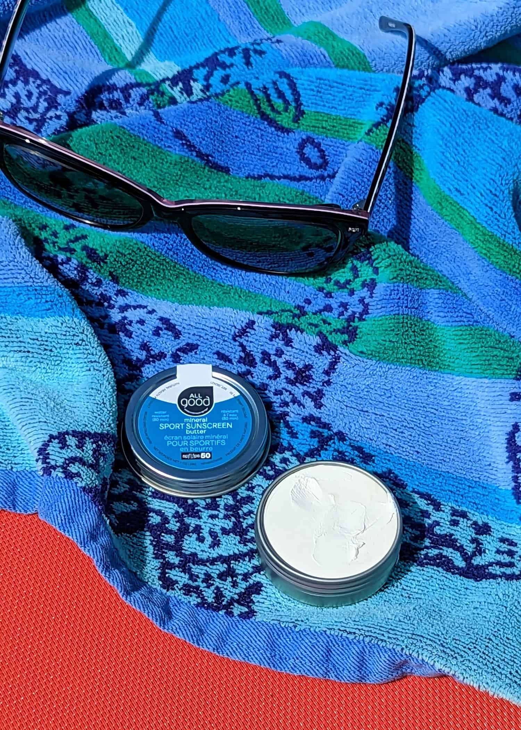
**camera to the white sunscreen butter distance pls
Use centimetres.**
42.6

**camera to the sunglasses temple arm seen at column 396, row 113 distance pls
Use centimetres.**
47.4

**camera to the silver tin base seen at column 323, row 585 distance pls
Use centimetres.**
41.4

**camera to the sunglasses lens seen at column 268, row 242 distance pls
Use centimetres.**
49.0

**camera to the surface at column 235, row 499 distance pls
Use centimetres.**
45.2

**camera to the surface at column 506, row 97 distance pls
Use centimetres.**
48.1

